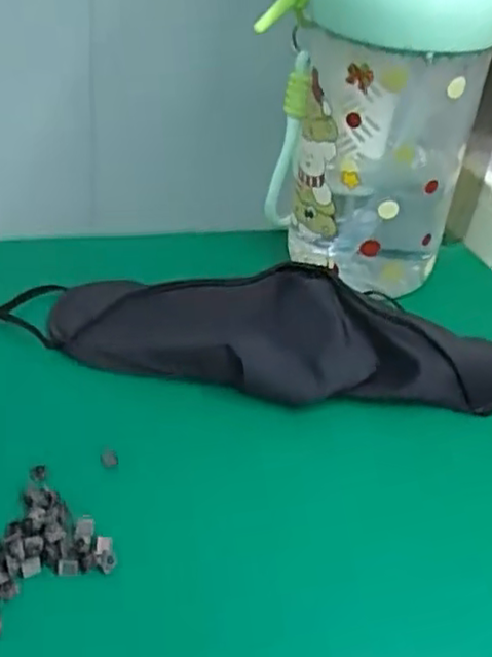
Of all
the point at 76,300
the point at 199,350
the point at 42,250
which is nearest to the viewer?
the point at 199,350

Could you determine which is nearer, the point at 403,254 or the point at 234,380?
the point at 234,380

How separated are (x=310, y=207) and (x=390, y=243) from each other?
56mm

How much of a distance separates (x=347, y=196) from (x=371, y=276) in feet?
0.168

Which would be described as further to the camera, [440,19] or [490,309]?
[490,309]

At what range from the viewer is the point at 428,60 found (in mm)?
309

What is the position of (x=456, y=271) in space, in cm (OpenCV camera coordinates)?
(12.2, -3.3, 41.9)

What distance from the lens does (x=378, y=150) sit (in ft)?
1.195

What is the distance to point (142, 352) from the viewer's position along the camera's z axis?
31.1cm

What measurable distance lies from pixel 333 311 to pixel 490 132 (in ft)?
0.498

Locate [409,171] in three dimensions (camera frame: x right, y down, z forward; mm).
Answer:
(77, -74, 340)

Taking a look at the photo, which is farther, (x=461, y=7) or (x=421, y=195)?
(x=421, y=195)

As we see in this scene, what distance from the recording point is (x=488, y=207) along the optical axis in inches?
16.27

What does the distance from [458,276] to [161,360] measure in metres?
0.197

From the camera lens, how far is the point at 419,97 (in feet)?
1.072

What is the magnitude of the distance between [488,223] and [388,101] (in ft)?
0.360

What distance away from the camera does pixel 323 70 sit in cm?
33.3

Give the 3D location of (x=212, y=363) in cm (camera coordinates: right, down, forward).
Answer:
(-1.5, 1.5, 30.6)

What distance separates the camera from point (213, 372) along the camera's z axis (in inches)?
12.15

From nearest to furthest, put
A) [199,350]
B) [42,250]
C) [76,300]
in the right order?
1. [199,350]
2. [76,300]
3. [42,250]

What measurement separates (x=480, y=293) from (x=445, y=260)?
0.027 meters

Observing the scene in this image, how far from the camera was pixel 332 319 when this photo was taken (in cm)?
32.3

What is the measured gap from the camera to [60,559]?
0.232 m
